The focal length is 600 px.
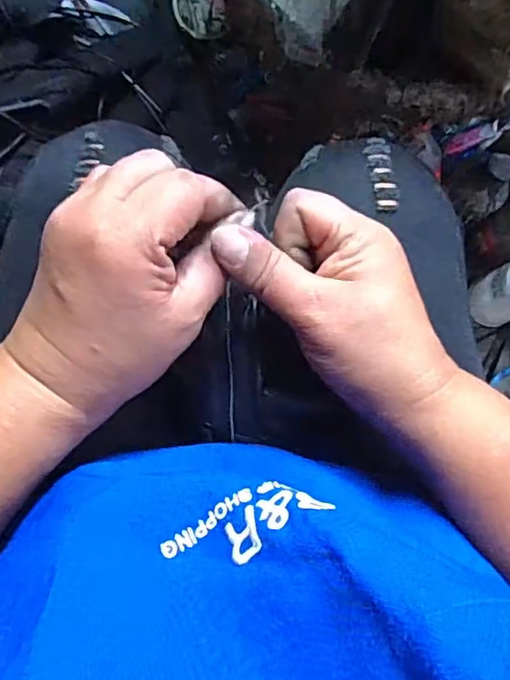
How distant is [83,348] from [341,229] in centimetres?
12.0

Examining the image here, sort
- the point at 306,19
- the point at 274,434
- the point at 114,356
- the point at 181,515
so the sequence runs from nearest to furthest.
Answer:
1. the point at 181,515
2. the point at 114,356
3. the point at 274,434
4. the point at 306,19

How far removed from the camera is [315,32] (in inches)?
18.49

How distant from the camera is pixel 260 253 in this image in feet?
0.848

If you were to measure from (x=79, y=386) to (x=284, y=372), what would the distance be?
0.340 ft

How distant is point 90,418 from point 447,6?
45.3 cm

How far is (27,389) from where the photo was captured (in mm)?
246

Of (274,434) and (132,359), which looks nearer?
(132,359)

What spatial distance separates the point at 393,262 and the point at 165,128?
1.727 ft

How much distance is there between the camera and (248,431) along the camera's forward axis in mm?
309

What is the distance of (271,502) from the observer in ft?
0.656

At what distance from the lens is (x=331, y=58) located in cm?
49.2

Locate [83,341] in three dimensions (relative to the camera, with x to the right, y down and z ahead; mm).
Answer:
(-66, 1, 235)

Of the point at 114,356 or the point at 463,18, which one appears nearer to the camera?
the point at 114,356

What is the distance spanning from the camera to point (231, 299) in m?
0.302

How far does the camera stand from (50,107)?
64.0 centimetres

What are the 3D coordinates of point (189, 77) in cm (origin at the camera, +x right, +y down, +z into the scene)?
(-8.0, -32.0, 73.7)

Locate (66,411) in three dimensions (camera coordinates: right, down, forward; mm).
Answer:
(-76, 29, 246)

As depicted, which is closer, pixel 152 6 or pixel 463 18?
pixel 463 18

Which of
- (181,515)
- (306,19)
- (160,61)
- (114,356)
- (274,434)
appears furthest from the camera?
(160,61)

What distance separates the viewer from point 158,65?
73.1 centimetres

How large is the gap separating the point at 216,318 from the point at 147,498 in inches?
4.24

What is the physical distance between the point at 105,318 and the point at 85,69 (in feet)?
1.817
